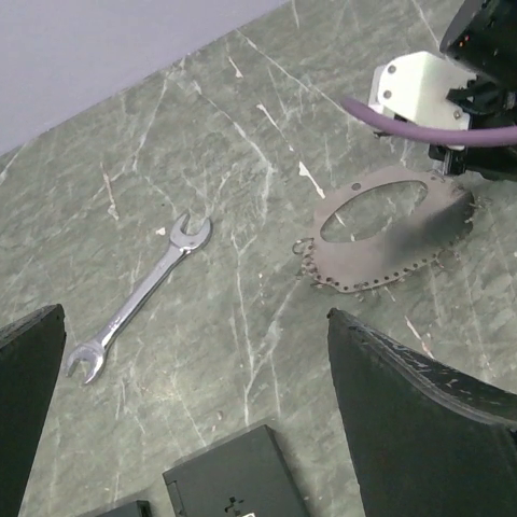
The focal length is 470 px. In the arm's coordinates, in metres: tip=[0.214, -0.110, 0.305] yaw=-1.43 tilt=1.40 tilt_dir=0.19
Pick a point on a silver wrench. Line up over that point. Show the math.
Silver wrench: pixel (89, 352)
Going straight down, the gripper lands at: (298, 442)
Gap right in the picture ~ -0.213 m
Gap up in the picture ~ 0.095 m
Picture right, in the arm's axes = (cos(yaw), sin(yaw)) = (cos(-1.43), sin(-1.43)) = (0.140, -0.990)
Picture up, in the arm's axes = (-sin(yaw), cos(yaw)) = (0.990, 0.140)
Move = gap right * picture right + gap up * picture up = -0.213 * (0.140, -0.990) + 0.095 * (0.990, 0.140) = (0.064, 0.224) m
Target = tip + move = (0.214, -0.110) + (0.064, 0.224) = (0.278, 0.114) m
Distance to move = sqrt(0.064**2 + 0.224**2) = 0.233 m
Already lined up (within 0.02 m)? 0.233 >= 0.02, so no
